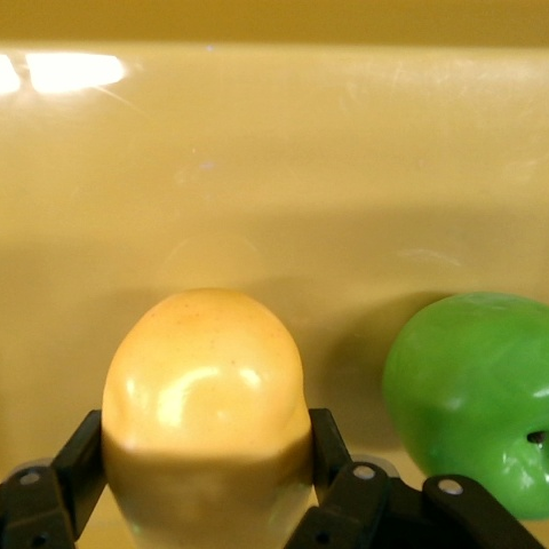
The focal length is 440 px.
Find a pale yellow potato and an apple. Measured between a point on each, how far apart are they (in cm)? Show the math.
Pale yellow potato: at (208, 460), depth ≈ 12.1 cm
Apple: at (493, 374), depth ≈ 14.0 cm
Gap across the image ≈ 9.1 cm
Depth gap = 14.0 - 12.1 = 1.9 cm
Straight-line distance = √(gap across the image² + depth gap²) = √(9.1² + 1.9²) = 9.3 cm
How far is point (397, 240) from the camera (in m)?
0.189
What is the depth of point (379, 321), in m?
0.198
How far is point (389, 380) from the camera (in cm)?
17.5
